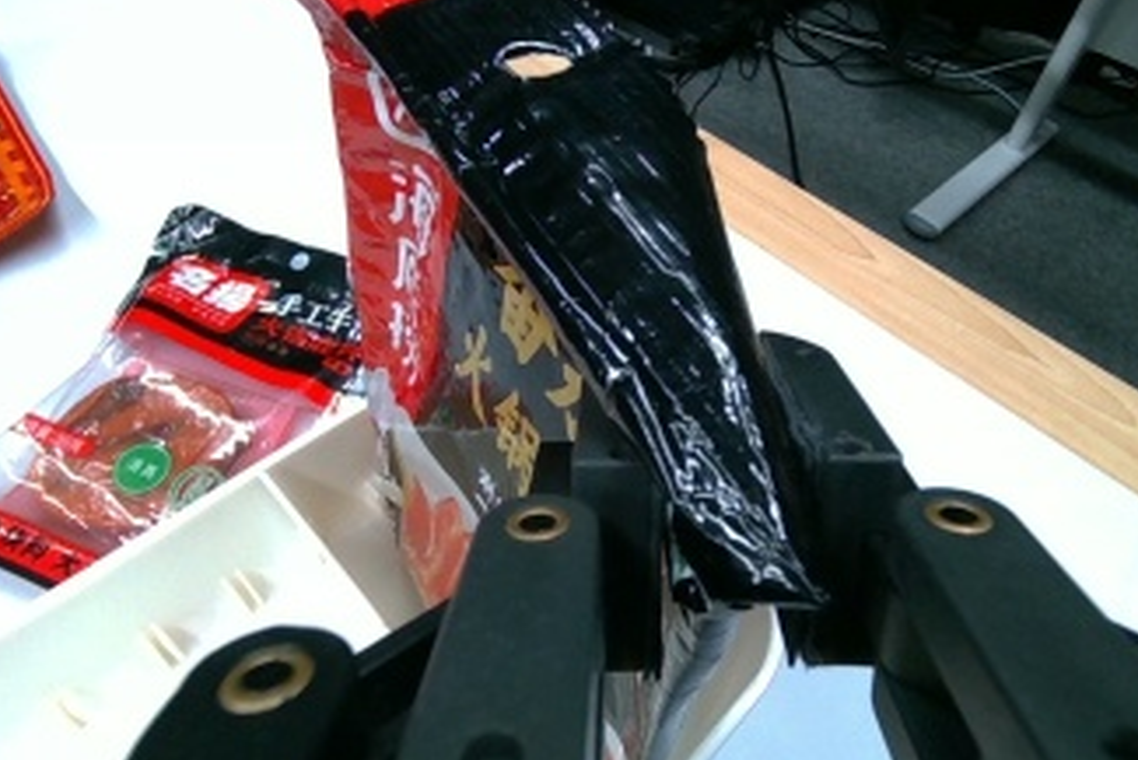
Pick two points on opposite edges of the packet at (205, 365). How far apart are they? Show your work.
Physical size ~ 15.2 cm
Edges: (15, 573), (314, 248)
Apparent size = sqrt((314 - 15)**2 + (573 - 248)**2) = 442 px
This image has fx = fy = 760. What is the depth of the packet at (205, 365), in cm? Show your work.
Distance = focal length * physical size / apparent size = 760 * 15.2 / 442 = 26.1 cm
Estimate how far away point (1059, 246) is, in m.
1.443
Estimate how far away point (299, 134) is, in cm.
39.4
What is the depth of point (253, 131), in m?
0.393
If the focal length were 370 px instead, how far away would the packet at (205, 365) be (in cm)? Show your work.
Distance = focal length * physical size / apparent size = 370 * 15.2 / 442 = 12.7 cm
